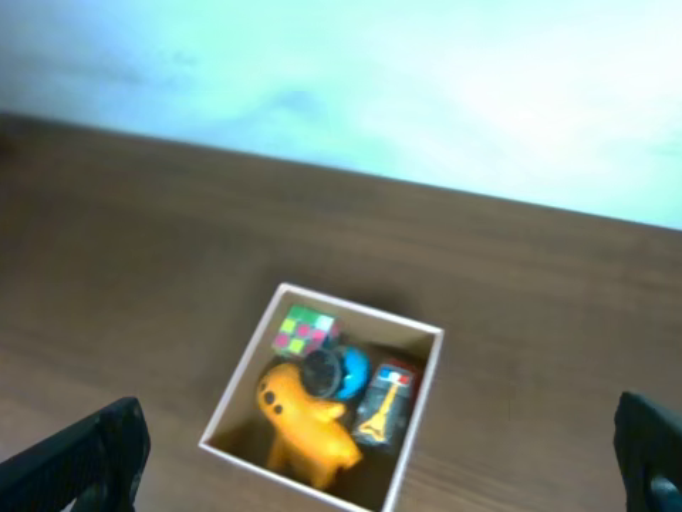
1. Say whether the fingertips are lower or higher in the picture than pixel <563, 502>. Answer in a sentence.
In the picture, the fingertips appear higher than pixel <563, 502>.
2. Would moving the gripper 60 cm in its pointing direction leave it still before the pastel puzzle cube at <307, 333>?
no
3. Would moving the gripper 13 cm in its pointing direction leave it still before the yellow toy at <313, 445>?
yes
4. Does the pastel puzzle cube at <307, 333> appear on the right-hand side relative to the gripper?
no
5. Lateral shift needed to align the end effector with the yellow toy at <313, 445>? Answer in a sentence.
Lining my fingers up with the yellow toy at <313, 445> takes a sideways move of 5.7 cm left.
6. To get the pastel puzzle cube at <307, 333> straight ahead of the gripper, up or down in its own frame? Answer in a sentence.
In the gripper's own frame, the vertical direction toward the pastel puzzle cube at <307, 333> is down.
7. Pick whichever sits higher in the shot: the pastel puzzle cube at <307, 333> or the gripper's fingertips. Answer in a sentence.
In the shot, the pastel puzzle cube at <307, 333> appears higher than the gripper's fingertips.
